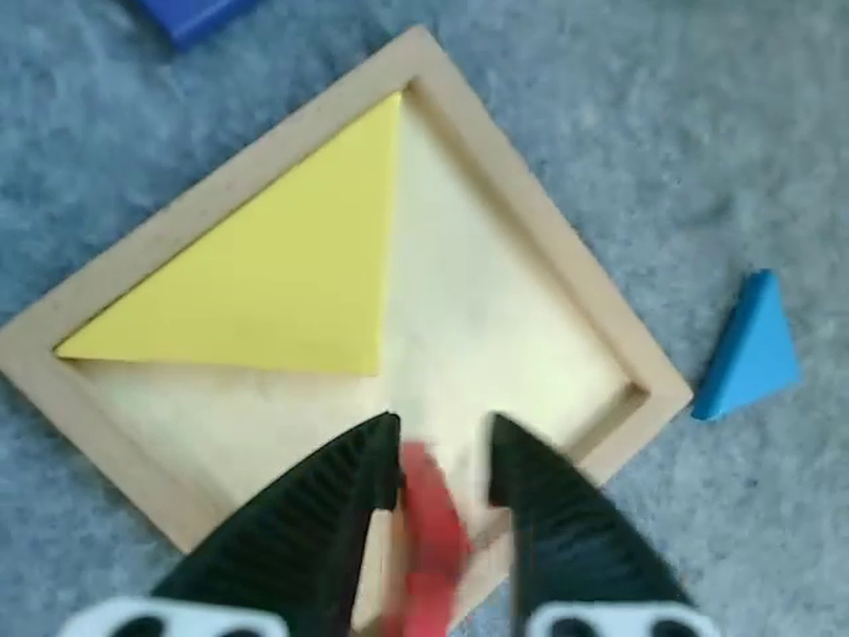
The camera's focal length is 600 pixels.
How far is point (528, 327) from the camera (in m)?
0.16
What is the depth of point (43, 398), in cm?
12.4
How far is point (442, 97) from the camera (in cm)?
14.3
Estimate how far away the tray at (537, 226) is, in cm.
14.2
